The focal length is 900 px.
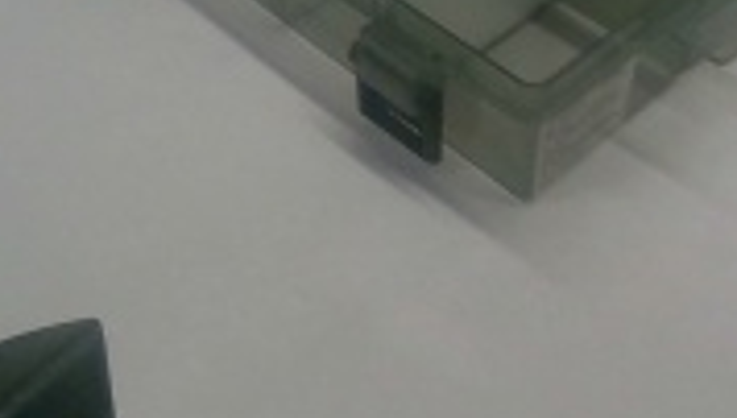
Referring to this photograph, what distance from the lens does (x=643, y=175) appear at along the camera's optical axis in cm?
22.7

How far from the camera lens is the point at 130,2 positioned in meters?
0.286

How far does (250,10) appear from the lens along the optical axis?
279 mm

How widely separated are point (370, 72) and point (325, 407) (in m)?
0.081

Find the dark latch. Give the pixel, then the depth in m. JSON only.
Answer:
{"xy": [399, 113], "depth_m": 0.223}

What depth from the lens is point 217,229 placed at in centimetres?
23.0

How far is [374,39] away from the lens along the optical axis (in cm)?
21.7

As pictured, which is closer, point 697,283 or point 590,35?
point 697,283

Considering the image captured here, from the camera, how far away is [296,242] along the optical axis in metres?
0.225

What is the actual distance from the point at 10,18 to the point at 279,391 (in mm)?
153

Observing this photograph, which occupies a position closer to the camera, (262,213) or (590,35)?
(262,213)

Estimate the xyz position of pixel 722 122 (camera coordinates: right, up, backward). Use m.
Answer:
(0.095, 0.023, -0.236)

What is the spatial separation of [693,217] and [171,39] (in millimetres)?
156

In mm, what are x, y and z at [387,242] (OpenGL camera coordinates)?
(5, -8, -222)

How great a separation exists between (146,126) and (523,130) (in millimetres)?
107

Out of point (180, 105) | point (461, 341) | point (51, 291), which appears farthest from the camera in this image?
point (180, 105)

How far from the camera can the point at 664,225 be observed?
21.7 centimetres

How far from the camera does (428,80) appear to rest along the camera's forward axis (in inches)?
8.37
